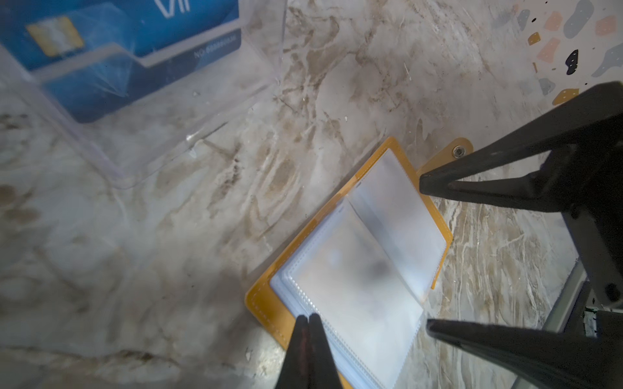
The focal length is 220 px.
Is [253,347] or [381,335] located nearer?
[253,347]

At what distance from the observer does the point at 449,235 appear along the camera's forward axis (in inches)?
7.69

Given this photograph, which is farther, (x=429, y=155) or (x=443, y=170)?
(x=429, y=155)

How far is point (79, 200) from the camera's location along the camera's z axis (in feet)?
0.285

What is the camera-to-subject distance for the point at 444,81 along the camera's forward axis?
25.6cm

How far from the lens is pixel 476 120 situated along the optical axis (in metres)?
0.280

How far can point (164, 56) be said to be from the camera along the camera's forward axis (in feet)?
0.306

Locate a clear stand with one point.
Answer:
(202, 111)

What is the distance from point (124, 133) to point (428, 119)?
0.807ft

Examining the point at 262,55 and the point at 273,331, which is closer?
the point at 273,331

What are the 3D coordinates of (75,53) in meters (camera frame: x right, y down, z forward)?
(-0.075, -0.046, 0.071)

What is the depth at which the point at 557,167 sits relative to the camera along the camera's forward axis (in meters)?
0.108

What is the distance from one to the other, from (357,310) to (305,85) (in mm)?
141

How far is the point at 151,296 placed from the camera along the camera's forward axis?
0.092 m

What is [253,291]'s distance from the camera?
0.356ft

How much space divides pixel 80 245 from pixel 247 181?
7.0 cm

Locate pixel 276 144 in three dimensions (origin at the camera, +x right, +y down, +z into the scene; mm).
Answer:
(-19, -34, 134)

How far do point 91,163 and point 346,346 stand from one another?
144 mm
